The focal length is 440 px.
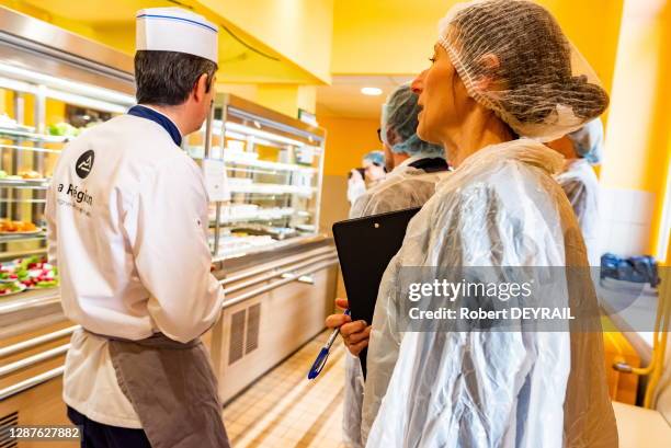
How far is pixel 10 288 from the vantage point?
173 cm

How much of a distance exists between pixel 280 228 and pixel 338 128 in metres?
3.83

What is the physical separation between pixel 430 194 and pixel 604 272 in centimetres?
245

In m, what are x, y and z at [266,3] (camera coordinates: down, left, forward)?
(-1.46, 0.45, 2.89)

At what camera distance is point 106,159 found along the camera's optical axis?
112 cm

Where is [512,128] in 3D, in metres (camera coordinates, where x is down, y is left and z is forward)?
(-0.21, -0.38, 0.94)

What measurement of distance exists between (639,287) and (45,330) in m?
3.53

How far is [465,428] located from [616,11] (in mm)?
3877

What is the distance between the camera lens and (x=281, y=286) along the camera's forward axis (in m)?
3.29

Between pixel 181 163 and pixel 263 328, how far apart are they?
219 cm

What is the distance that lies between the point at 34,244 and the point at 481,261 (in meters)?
2.53

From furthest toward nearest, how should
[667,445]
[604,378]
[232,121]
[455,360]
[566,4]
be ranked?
[566,4], [232,121], [667,445], [604,378], [455,360]

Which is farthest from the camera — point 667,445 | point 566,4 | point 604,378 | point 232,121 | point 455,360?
point 566,4

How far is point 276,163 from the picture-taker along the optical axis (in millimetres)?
3471

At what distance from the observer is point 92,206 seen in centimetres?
111

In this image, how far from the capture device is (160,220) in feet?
3.58

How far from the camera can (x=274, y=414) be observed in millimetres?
2713

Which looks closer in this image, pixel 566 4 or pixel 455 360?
pixel 455 360

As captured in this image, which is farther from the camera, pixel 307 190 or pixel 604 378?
pixel 307 190

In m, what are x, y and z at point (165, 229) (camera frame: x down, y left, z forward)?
(0.01, 0.43, 1.10)

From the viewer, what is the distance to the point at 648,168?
3.36m

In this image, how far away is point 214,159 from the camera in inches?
97.9

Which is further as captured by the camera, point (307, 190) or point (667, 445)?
point (307, 190)
